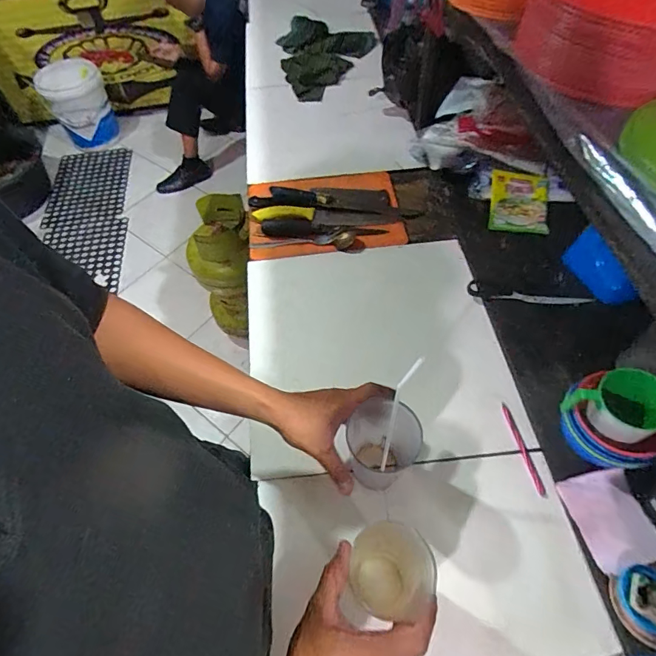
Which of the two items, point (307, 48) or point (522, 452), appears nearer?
point (522, 452)

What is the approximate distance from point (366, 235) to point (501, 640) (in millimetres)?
644

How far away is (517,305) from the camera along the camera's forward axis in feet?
2.409

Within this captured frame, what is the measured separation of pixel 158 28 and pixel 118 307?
2513 millimetres

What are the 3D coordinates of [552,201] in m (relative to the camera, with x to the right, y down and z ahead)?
(0.442, -0.250, 0.857)

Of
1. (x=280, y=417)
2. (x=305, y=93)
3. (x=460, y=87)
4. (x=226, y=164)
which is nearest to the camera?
(x=280, y=417)

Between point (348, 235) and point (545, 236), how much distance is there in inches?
14.47

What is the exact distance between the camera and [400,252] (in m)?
0.813

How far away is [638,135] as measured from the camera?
0.461 m

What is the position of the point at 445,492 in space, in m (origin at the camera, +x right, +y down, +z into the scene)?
(0.154, 0.216, 0.586)

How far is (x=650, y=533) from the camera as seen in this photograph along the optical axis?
0.522 metres

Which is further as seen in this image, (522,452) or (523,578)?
(522,452)

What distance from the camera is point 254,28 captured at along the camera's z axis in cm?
147.2

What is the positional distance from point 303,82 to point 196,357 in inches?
40.46

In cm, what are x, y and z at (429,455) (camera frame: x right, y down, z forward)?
(13.9, 17.4, 60.7)

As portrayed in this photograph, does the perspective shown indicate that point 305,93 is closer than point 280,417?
No

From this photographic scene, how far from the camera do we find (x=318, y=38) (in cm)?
126.0

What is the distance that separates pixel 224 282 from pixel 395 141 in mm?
668

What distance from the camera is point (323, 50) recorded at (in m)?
1.228

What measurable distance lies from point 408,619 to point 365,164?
998mm

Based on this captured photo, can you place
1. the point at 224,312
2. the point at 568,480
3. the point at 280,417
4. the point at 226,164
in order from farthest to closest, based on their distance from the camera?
the point at 226,164 → the point at 224,312 → the point at 568,480 → the point at 280,417

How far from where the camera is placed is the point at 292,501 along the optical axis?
57.8 centimetres

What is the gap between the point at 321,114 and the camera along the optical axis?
3.781ft
